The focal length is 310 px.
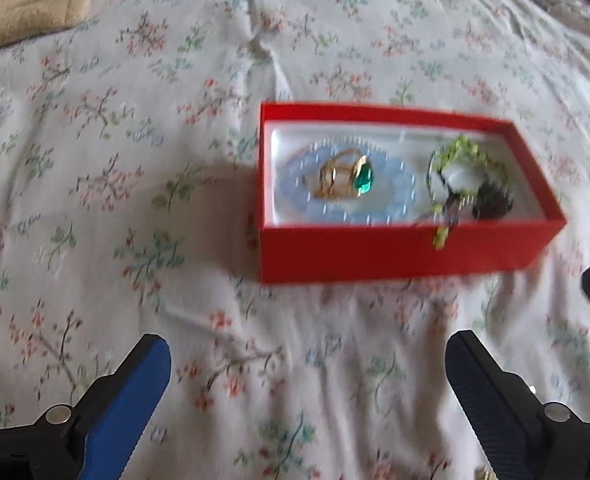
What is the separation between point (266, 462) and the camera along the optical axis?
0.155m

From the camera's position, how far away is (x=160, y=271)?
20.3 centimetres

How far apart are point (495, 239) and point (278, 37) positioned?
279mm

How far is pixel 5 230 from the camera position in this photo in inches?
8.60

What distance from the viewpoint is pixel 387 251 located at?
18.3cm

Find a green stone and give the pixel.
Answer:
(362, 181)

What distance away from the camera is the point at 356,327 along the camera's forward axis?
20.1 cm

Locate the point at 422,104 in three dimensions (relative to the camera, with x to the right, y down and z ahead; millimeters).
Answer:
(114, -122, 302)

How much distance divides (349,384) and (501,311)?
111mm

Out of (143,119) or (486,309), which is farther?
(143,119)

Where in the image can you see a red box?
(389, 250)

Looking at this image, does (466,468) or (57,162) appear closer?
(466,468)

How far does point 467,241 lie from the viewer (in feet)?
0.597

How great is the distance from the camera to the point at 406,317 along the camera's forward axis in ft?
0.668

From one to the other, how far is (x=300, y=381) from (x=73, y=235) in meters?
0.172

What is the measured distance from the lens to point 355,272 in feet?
0.662

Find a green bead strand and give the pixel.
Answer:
(460, 154)

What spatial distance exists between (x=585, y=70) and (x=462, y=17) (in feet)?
0.687

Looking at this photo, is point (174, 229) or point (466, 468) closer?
point (466, 468)

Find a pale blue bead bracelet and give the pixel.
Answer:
[389,184]

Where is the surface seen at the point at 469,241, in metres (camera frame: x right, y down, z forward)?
(0.093, 0.001, 0.181)
